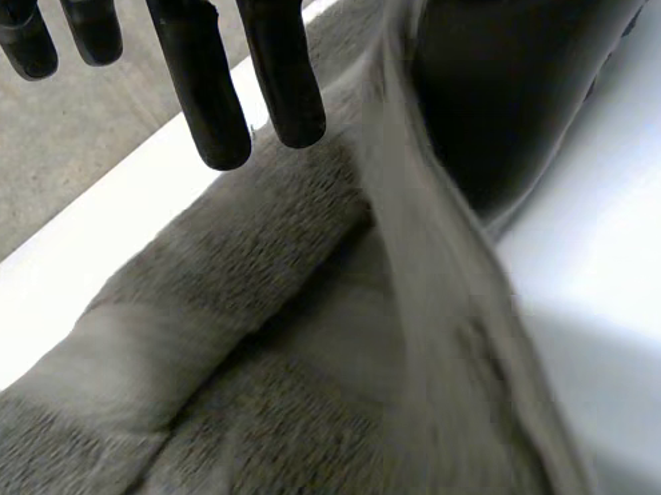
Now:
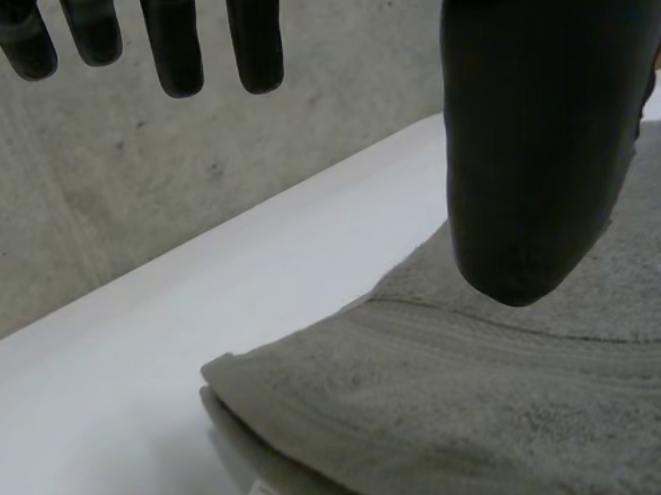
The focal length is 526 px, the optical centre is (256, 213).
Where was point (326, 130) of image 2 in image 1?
out of view
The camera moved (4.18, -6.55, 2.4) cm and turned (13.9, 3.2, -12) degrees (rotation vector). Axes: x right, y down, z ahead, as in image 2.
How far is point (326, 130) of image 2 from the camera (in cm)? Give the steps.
Match in image 1: out of view, so can't triangulate
Estimated depth: about 83.8 cm
